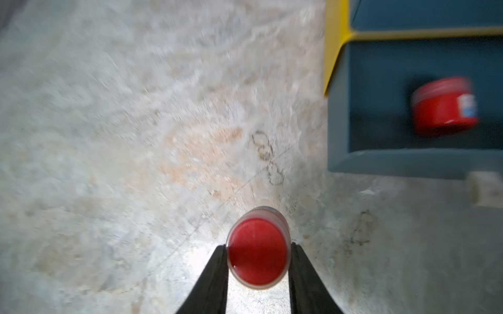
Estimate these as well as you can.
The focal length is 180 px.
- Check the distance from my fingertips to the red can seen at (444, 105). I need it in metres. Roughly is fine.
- approx. 0.17m
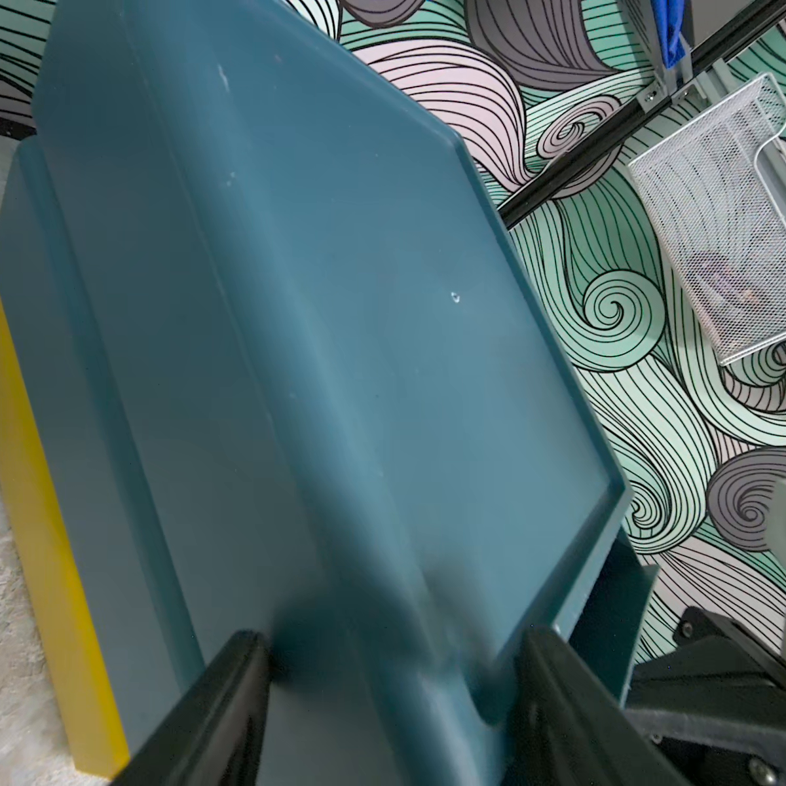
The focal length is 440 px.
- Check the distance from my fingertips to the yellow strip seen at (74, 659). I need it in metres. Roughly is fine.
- approx. 0.18m
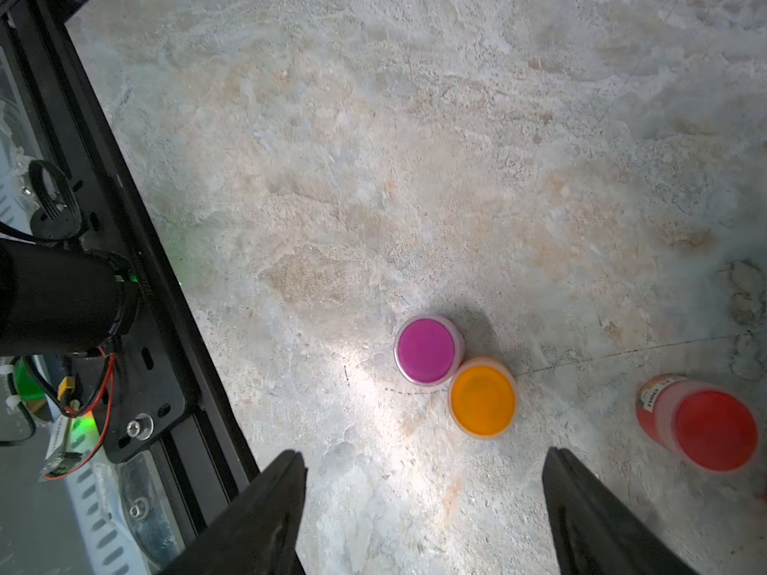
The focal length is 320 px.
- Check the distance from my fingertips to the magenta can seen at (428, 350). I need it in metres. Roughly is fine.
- approx. 0.07m
